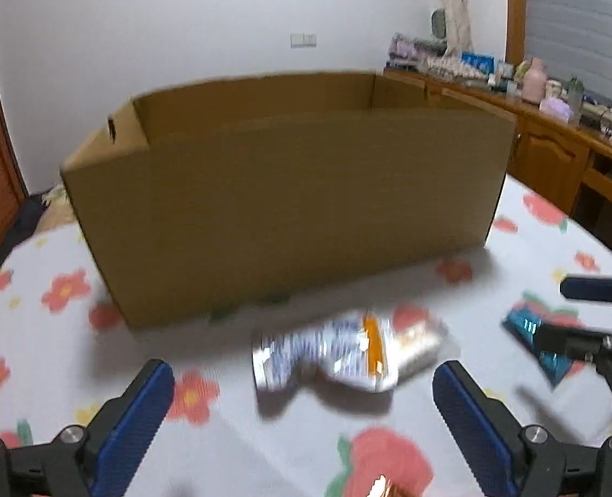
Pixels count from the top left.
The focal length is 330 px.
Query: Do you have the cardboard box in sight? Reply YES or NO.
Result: YES
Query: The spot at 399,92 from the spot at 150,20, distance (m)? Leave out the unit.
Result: 1.806
